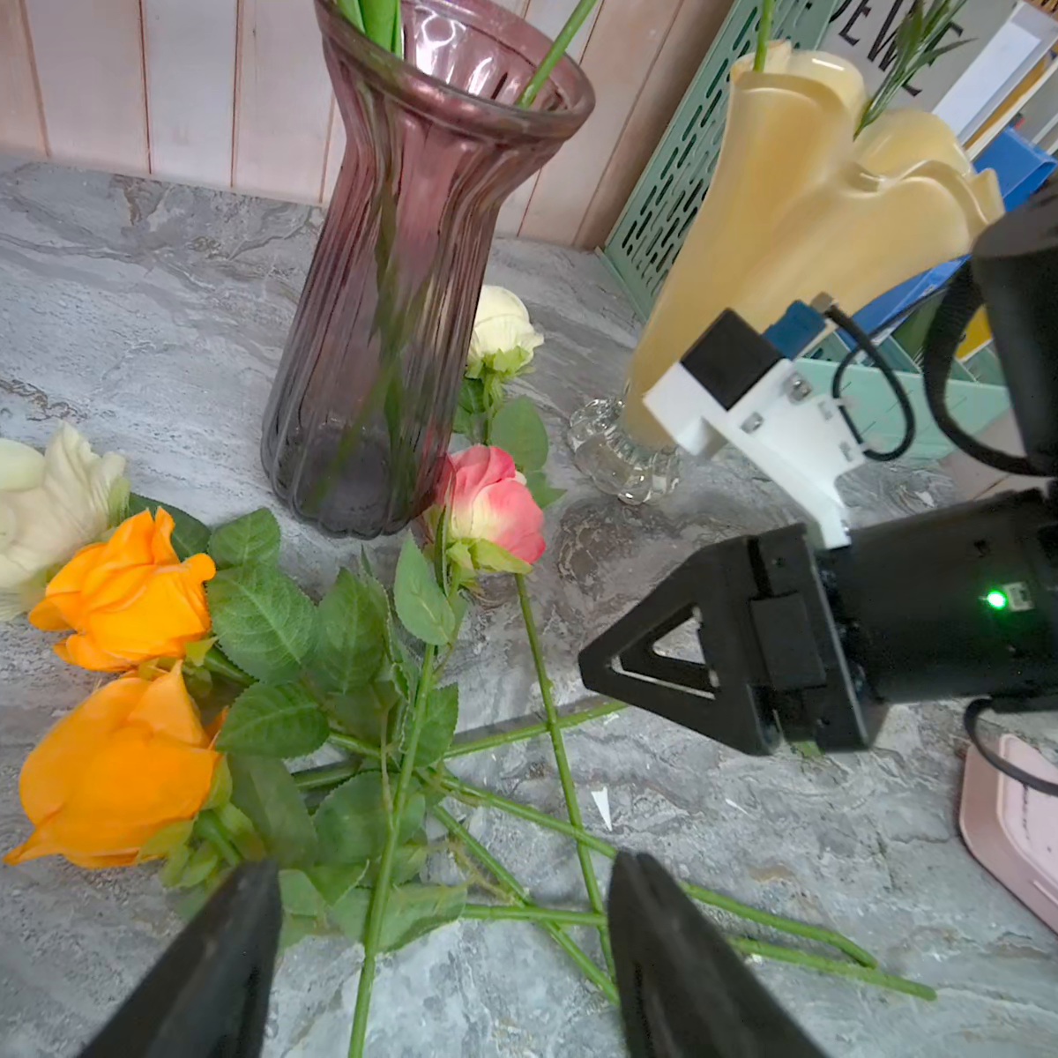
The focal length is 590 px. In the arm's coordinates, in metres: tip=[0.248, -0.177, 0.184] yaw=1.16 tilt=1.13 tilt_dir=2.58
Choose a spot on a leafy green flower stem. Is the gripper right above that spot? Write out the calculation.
Leafy green flower stem: pixel (573, 806)
Where the gripper would land: (304, 957)
Gap right in the picture ~ 0.121 m
Gap up in the picture ~ 0.059 m
Picture right, in the arm's axes = (cos(yaw), sin(yaw)) = (cos(1.16), sin(1.16)) = (0.399, 0.917)
Picture up, in the arm's axes = (-sin(yaw), cos(yaw)) = (-0.917, 0.399)
Move = gap right * picture right + gap up * picture up = 0.121 * (0.399, 0.917) + 0.059 * (-0.917, 0.399) = (-0.006, 0.134) m
Target = tip + move = (0.248, -0.177) + (-0.006, 0.134) = (0.242, -0.043) m
Distance to move = sqrt((-0.006)**2 + 0.134**2) = 0.134 m
Lined up (within 0.02 m)? 0.134 >= 0.02, so no
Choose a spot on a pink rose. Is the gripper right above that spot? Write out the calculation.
Pink rose: pixel (485, 501)
Where the gripper would land: (304, 957)
Gap right in the picture ~ 0.059 m
Gap up in the picture ~ 0.182 m
Picture right, in the arm's axes = (cos(yaw), sin(yaw)) = (cos(1.16), sin(1.16)) = (0.399, 0.917)
Picture up, in the arm's axes = (-sin(yaw), cos(yaw)) = (-0.917, 0.399)
Move = gap right * picture right + gap up * picture up = 0.059 * (0.399, 0.917) + 0.182 * (-0.917, 0.399) = (-0.143, 0.127) m
Target = tip + move = (0.248, -0.177) + (-0.143, 0.127) = (0.105, -0.050) m
Distance to move = sqrt((-0.143)**2 + 0.127**2) = 0.191 m
Lined up (within 0.02 m)? 0.191 >= 0.02, so no
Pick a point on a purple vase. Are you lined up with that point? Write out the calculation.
Purple vase: pixel (443, 145)
Where the gripper would land: (304, 957)
Gap right in the picture ~ -0.008 m (measured in the arm's xy plane; from this camera angle, the point appears right of the landing spot)
Gap up in the picture ~ 0.188 m
Picture right, in the arm's axes = (cos(yaw), sin(yaw)) = (cos(1.16), sin(1.16)) = (0.399, 0.917)
Picture up, in the arm's axes = (-sin(yaw), cos(yaw)) = (-0.917, 0.399)
Move = gap right * picture right + gap up * picture up = -0.008 * (0.399, 0.917) + 0.188 * (-0.917, 0.399) = (-0.176, 0.068) m
Target = tip + move = (0.248, -0.177) + (-0.176, 0.068) = (0.072, -0.109) m
Distance to move = sqrt((-0.176)**2 + 0.068**2) = 0.189 m
Lined up (within 0.02 m)? 0.189 >= 0.02, so no
